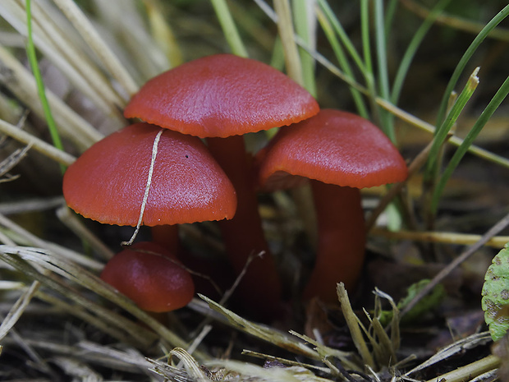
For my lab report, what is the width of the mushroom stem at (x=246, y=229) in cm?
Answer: 0.6cm.
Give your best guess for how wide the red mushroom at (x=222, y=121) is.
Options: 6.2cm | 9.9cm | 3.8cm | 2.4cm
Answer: 2.4cm
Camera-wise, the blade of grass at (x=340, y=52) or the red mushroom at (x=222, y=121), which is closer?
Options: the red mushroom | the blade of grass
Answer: the red mushroom
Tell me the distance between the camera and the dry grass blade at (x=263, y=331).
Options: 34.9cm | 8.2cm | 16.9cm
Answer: 8.2cm
